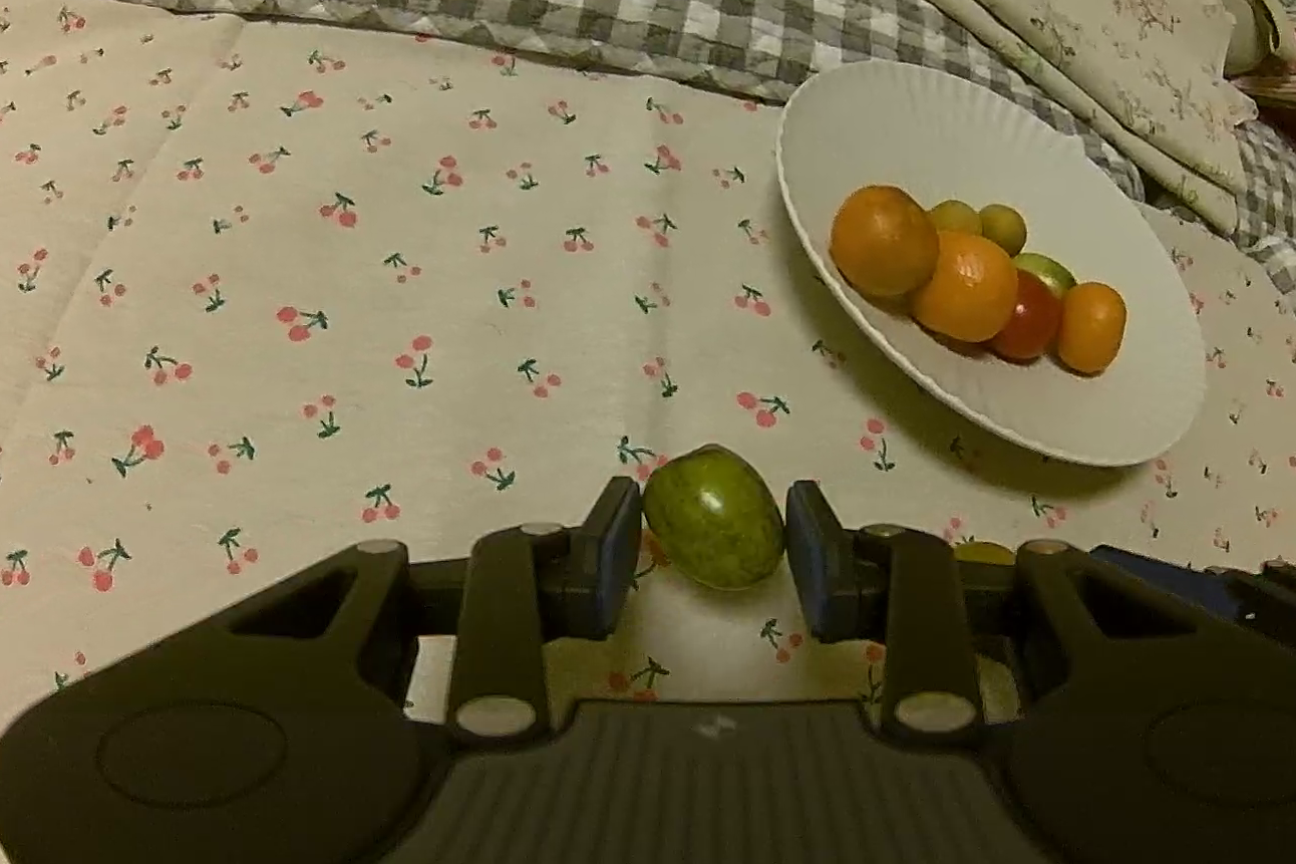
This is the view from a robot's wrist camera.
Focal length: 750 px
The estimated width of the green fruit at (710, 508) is 0.025 m.
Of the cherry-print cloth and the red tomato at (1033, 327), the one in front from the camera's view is the cherry-print cloth.
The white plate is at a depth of 0.340 m.
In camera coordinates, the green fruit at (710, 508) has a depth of 0.149 m.
